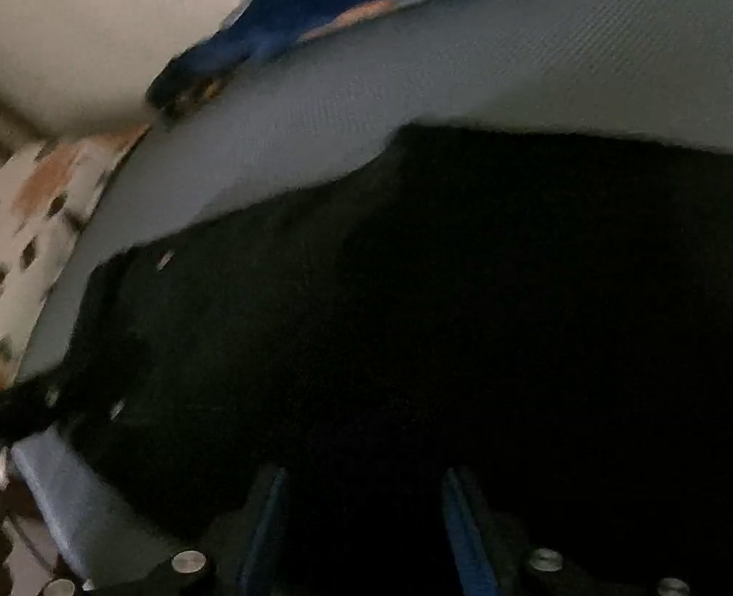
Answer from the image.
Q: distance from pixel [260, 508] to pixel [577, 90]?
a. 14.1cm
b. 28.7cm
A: b. 28.7cm
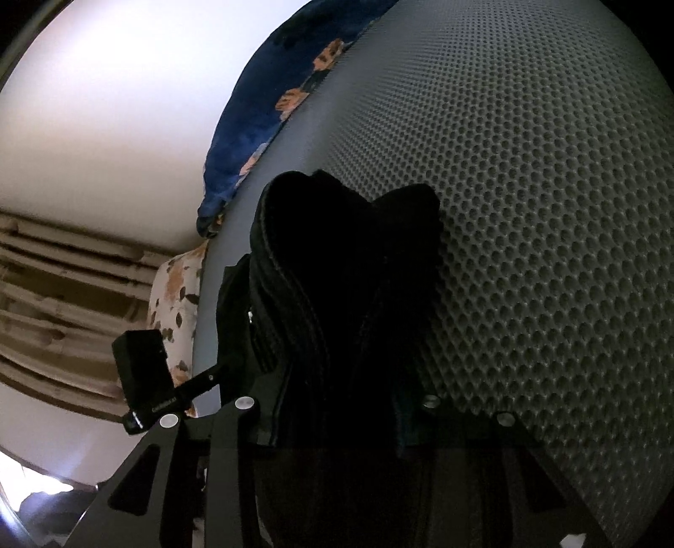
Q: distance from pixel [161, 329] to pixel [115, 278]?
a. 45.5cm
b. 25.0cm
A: a. 45.5cm
